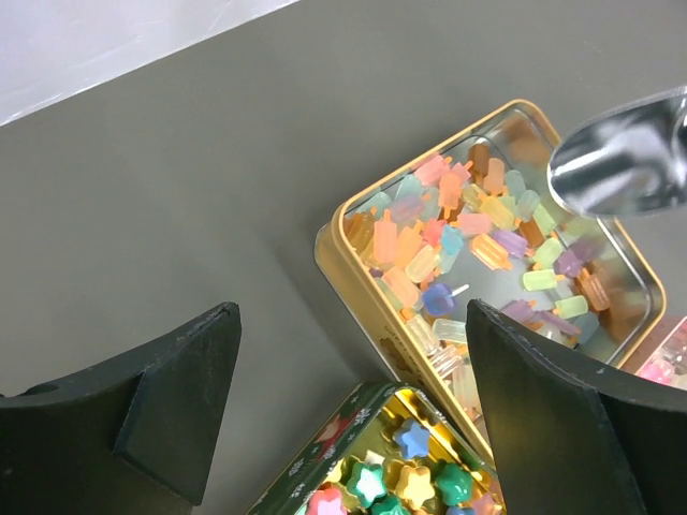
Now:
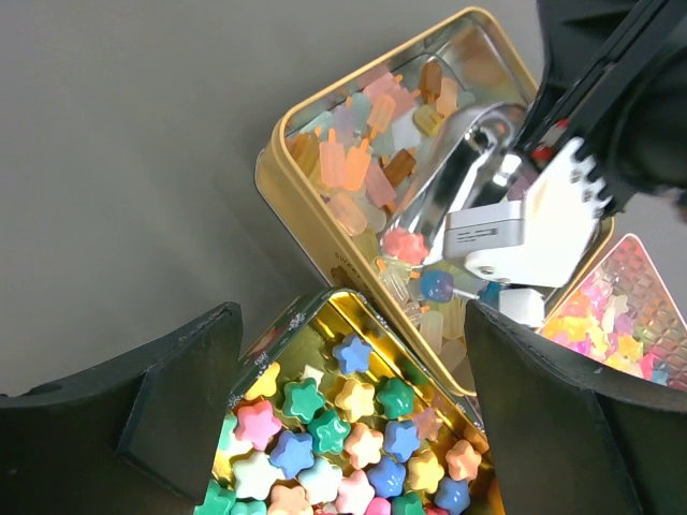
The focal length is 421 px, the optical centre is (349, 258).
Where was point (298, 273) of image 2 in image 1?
[359, 357]
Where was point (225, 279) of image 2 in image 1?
[292, 366]
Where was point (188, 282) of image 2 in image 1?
[259, 371]
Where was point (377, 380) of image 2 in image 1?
[436, 461]
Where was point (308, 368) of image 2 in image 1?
[370, 453]
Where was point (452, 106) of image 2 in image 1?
[499, 184]
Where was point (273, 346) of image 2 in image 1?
[341, 439]
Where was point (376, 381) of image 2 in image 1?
[434, 462]
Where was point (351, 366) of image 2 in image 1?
[412, 452]
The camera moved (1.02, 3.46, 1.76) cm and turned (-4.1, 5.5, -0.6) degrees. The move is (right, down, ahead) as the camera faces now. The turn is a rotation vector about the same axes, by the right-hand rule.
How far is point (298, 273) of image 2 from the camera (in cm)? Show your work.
Same point in image 1: (359, 357)
Lens distortion: small
With the camera's turn undone = (359, 357) rotated by (4.1, -5.5, 0.6) degrees = (318, 326)
Disparity in y = 326 - 273 = 53 px
Pixels from centre = 326 - 258 = 68 px
Depth = (focal length * move down - pixels from centre * move ahead) / disparity = (421 * 3.46 - 68 * 1.76) / 53 = (1456.66 - 119.68) / 53 = 1336.98 / 53 = 25.2 cm
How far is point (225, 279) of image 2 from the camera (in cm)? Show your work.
Same point in image 1: (292, 366)
Lens distortion: small
With the camera's turn undone = (292, 366) rotated by (4.1, -5.5, 0.6) degrees = (250, 335)
Disparity in y = 335 - 279 = 56 px
Pixels from centre = 335 - 258 = 77 px
Depth = (focal length * move down - pixels from centre * move ahead) / disparity = (421 * 3.46 - 77 * 1.76) / 56 = (1456.66 - 135.52) / 56 = 1321.14 / 56 = 23.6 cm
